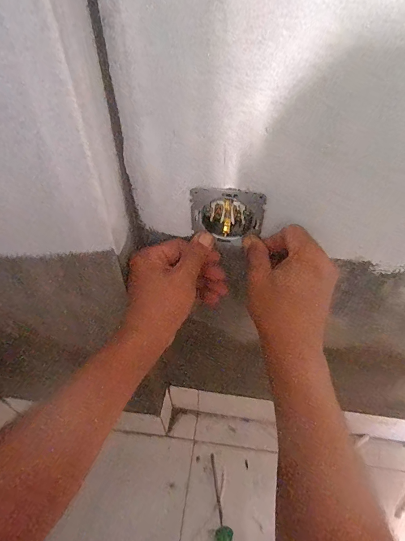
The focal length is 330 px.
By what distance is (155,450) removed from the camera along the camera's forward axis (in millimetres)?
638

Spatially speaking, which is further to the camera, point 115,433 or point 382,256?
point 115,433

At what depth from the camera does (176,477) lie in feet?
1.996

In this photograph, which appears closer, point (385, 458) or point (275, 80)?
point (275, 80)

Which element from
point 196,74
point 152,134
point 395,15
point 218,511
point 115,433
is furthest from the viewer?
point 115,433

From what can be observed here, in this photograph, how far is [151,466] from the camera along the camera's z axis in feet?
2.041

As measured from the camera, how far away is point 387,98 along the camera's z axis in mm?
235

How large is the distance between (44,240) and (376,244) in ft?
1.040

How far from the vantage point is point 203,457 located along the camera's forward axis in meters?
0.623

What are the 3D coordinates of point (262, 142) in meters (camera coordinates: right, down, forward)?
(0.048, -0.103, 0.270)

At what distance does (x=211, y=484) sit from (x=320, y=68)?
24.98 inches

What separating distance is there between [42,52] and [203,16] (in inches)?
4.10

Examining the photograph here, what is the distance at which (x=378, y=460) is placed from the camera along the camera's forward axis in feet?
2.015

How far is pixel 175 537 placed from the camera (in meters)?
0.551

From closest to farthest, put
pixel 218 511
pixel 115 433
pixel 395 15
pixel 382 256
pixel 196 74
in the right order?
pixel 395 15 → pixel 196 74 → pixel 382 256 → pixel 218 511 → pixel 115 433

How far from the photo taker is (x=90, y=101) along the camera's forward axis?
22.8 cm

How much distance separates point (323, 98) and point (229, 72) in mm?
70

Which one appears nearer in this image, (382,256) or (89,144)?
(89,144)

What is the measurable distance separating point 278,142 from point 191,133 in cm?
7.1

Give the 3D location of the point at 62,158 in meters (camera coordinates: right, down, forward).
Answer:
(-0.100, -0.080, 0.238)

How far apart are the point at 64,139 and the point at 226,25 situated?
5.18 inches

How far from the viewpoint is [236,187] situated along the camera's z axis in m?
0.303

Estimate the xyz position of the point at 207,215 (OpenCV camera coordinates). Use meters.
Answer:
(0.005, -0.057, 0.345)
